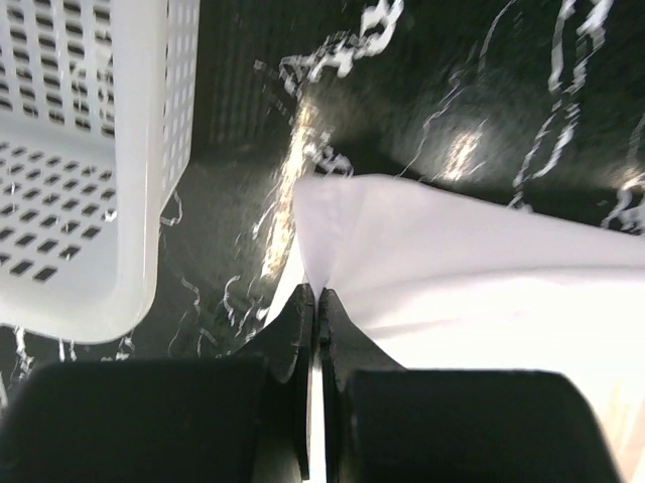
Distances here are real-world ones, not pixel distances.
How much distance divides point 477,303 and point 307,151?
0.419ft

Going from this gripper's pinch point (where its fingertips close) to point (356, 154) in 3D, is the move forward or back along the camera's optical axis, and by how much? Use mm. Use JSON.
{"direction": "forward", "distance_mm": 57}

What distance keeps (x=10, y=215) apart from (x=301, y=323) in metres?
0.16

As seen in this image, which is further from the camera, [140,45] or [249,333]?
[249,333]

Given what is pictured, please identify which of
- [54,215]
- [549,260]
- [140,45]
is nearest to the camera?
[140,45]

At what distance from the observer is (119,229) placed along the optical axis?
0.399ft

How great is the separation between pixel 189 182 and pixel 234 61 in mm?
73

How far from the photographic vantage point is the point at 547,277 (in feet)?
0.70

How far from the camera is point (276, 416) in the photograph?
0.05 m

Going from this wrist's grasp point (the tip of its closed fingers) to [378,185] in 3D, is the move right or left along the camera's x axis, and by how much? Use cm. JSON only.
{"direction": "right", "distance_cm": 3.1}

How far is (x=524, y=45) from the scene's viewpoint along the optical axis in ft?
0.57

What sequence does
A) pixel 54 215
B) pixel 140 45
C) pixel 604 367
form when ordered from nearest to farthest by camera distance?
pixel 140 45, pixel 54 215, pixel 604 367

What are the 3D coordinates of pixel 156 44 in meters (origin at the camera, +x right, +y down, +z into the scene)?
(-0.042, -0.050, 0.097)

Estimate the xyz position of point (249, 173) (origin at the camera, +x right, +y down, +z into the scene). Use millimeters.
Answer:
(-42, -40, 220)

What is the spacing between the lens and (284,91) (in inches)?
7.78

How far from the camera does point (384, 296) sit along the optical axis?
0.23 meters

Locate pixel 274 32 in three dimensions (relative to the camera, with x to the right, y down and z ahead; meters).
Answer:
(-0.024, -0.102, 0.187)

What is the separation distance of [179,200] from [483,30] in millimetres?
182

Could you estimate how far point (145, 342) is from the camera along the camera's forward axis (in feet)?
0.95

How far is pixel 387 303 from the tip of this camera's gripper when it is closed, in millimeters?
91

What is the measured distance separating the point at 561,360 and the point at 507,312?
5.2 centimetres

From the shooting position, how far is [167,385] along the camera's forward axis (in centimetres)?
3.2

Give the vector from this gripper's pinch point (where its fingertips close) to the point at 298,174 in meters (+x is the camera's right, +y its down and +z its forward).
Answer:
(-0.012, -0.058, 0.067)

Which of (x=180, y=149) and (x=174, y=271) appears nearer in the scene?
(x=180, y=149)

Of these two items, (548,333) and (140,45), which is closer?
(140,45)

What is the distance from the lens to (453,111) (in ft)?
0.62

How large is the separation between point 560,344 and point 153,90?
24.7 centimetres
